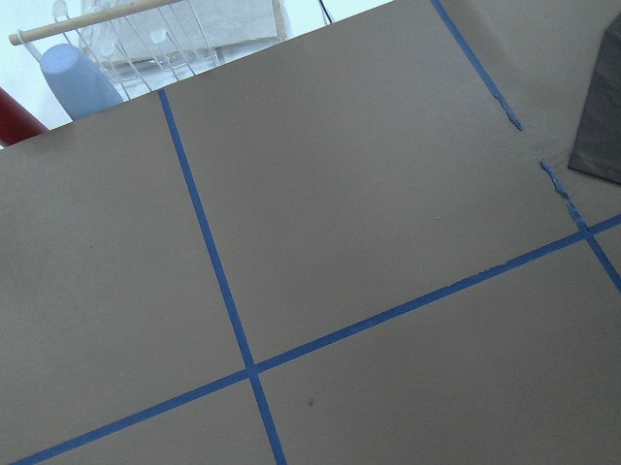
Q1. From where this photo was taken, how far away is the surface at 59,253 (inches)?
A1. 21.8in

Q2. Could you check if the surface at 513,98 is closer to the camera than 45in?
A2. yes

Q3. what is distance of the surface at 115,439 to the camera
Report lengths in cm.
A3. 47.8cm

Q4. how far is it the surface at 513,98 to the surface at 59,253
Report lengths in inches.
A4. 23.6in

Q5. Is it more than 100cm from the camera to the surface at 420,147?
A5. no

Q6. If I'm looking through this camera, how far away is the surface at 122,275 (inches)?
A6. 21.2in

